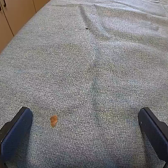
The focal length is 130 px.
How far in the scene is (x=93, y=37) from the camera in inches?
6.05

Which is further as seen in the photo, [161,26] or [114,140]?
[161,26]

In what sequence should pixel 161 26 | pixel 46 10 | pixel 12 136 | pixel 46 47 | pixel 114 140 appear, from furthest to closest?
pixel 46 10 > pixel 161 26 > pixel 46 47 > pixel 114 140 > pixel 12 136

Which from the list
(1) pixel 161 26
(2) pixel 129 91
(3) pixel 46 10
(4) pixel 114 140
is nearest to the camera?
(4) pixel 114 140

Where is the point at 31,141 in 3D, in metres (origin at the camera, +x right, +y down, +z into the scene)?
(-0.043, 0.049, 0.091)

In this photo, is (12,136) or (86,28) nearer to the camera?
(12,136)

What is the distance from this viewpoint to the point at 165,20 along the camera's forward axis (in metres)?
0.188

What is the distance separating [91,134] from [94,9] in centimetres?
19.8

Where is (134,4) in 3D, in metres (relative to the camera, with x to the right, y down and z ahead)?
(0.111, -0.171, 0.218)

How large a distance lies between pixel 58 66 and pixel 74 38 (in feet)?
0.156

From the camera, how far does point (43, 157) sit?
0.084 meters

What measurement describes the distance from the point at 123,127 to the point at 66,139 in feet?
0.157

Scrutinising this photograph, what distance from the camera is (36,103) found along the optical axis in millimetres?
109

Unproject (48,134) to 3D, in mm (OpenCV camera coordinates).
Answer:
(-28, 42, 95)

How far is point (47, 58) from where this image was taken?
13.7 cm

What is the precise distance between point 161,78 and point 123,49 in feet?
0.185

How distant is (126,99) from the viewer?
0.110m

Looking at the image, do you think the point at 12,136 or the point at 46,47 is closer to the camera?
the point at 12,136

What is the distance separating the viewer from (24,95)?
113 millimetres

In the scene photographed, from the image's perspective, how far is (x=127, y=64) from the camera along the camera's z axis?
0.131 meters

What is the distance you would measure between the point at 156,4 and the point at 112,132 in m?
0.310

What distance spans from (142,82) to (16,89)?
127 mm

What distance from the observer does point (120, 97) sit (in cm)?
11.1
